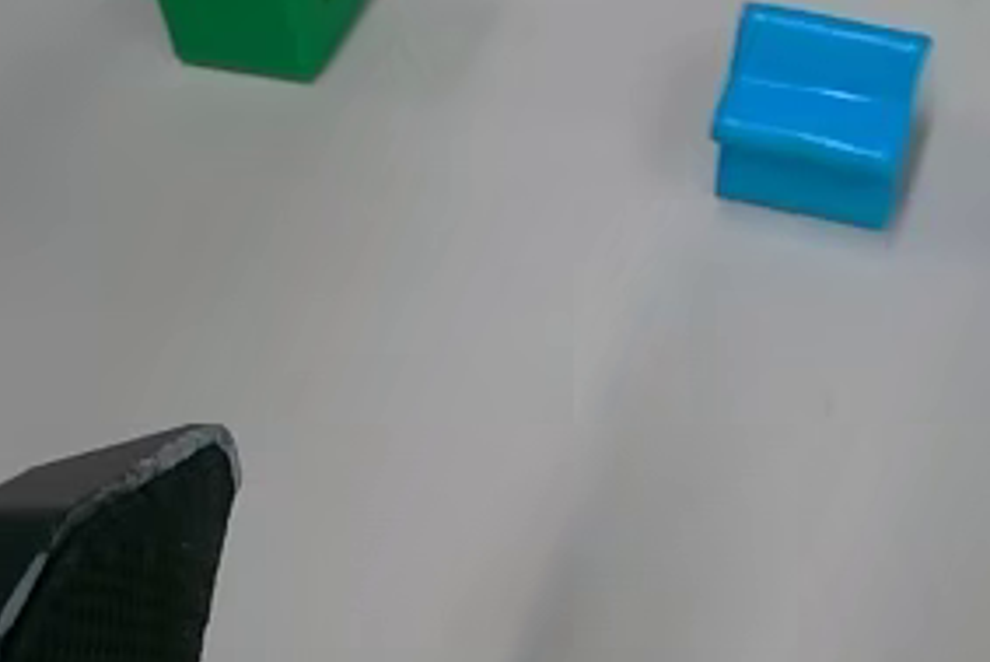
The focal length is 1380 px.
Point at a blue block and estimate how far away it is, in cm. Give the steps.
Pixel: (820, 103)
Edges: (797, 210), (835, 18)
Apparent span = √((835 − 797)² + (210 − 18)²) = 196 px
True span ≈ 3.1 cm
Distance from the camera = focal length × true span ÷ apparent span = 1380 × 3.1 ÷ 196 = 21.8 cm
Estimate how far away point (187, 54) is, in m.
0.262
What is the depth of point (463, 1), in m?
0.276
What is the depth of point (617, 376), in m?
0.207
